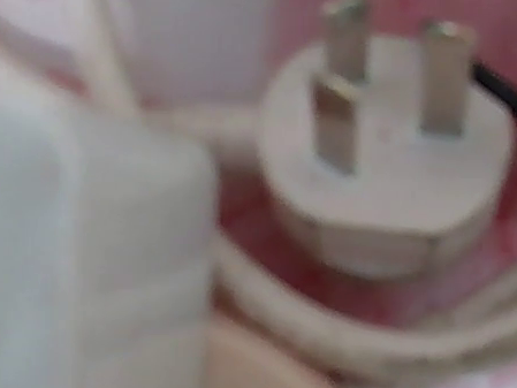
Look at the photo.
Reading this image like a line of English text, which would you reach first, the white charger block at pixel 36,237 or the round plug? the white charger block
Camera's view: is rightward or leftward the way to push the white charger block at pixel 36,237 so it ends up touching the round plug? rightward
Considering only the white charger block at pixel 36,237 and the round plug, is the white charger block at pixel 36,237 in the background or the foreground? the foreground
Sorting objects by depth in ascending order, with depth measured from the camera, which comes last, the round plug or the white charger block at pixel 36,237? the round plug
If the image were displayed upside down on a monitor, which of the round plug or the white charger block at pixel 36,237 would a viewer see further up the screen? the white charger block
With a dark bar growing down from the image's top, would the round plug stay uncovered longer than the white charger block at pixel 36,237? no
